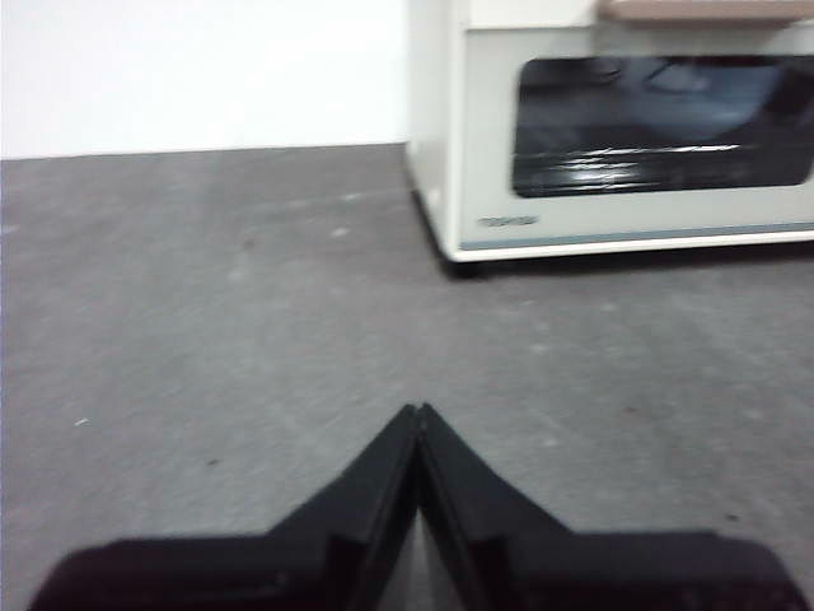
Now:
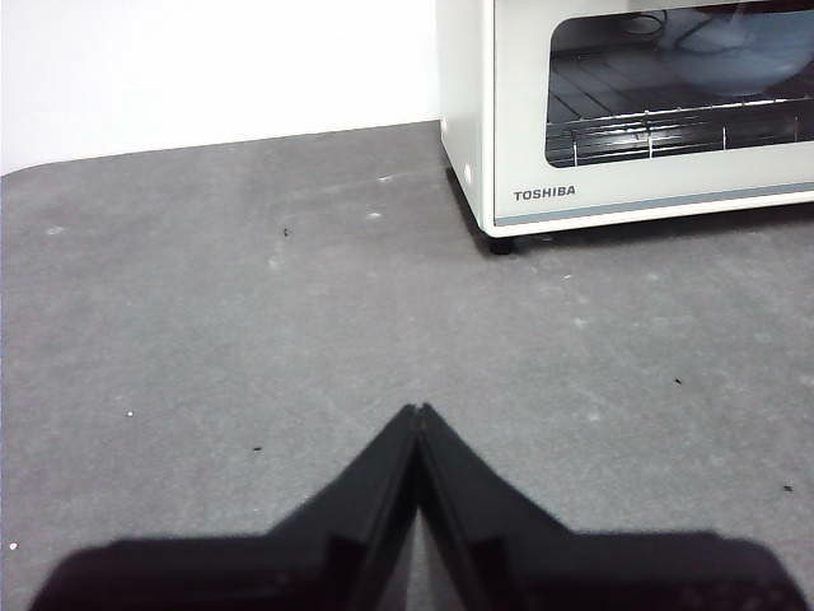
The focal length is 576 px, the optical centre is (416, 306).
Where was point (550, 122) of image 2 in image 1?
[517, 153]
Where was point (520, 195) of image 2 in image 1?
[486, 222]
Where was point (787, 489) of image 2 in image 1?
[733, 519]
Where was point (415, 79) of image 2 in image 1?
[385, 102]
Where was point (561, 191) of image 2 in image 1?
[525, 220]
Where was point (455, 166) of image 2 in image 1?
[423, 189]
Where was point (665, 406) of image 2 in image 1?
[618, 433]
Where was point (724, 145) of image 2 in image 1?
[679, 186]
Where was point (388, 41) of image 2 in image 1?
[361, 63]
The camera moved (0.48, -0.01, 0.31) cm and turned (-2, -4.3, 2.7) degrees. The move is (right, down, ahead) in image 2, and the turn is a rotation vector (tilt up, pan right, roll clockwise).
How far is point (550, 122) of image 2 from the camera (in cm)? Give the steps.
Match in image 1: (517, 153)
Lens distortion: small
Without the rotation = (517, 153) rotated by (2, 4.3, -2.7) degrees = (555, 123)
Disparity in x = 555 - 550 = 5 px, too small to triangulate
Depth ~ 35.9 cm
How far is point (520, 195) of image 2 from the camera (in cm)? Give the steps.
Match in image 1: (486, 222)
Lens distortion: small
Without the rotation = (486, 222) rotated by (2, 4.3, -2.7) degrees = (526, 196)
Disparity in x = 526 - 520 = 6 px, too small to triangulate
Depth ~ 38.7 cm
